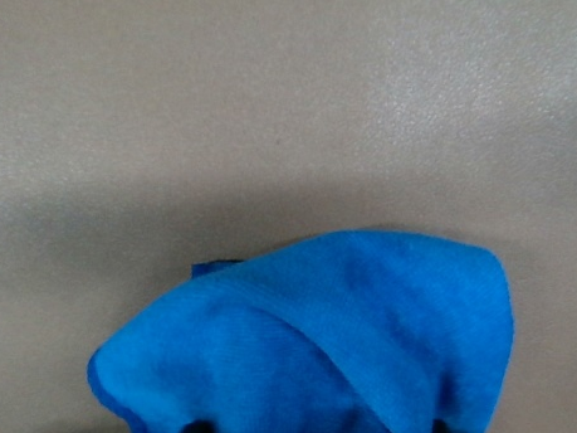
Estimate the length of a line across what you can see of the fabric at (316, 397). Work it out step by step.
True size: about 11.4 cm
Edge pixels: (97, 397), (497, 397)
Apparent size = 497 - 97 = 400 px
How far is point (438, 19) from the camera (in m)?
0.130
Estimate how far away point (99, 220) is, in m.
0.139
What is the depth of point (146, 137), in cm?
13.5
